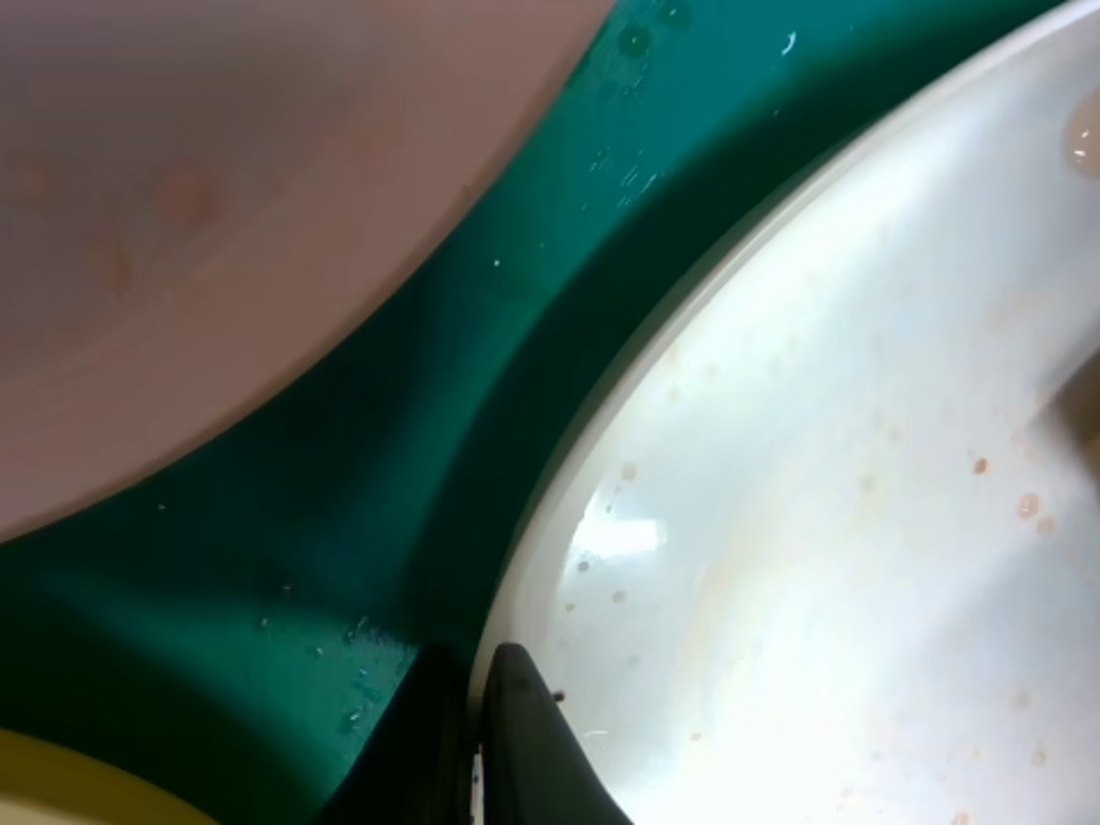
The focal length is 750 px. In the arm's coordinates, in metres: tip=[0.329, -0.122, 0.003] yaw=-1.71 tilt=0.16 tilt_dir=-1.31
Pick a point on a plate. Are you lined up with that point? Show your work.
Plate: at (814, 603)
Going straight down, the gripper lands at: (459, 640)
Gap right in the image ≈ 0.052 m
Gap up in the image ≈ 0.001 m
Image right, in the arm's axes = (cos(yaw), sin(yaw)) = (cos(-1.71), sin(-1.71)) = (-0.139, -0.990)
Image up, in the arm's axes = (-sin(yaw), cos(yaw)) = (0.990, -0.139)
Move = gap right × image right + gap up × image up = 0.052 × (-0.139, -0.990) + 0.001 × (0.990, -0.139) = (-0.006, -0.052) m
Goal = tip + move = (0.329, -0.122) + (-0.006, -0.052) = (0.323, -0.174) m
Distance to move = √((-0.006)² + (-0.052)²) = 0.052 m
Lined up (within 0.02 m)? 0.052 ≥ 0.02, so no
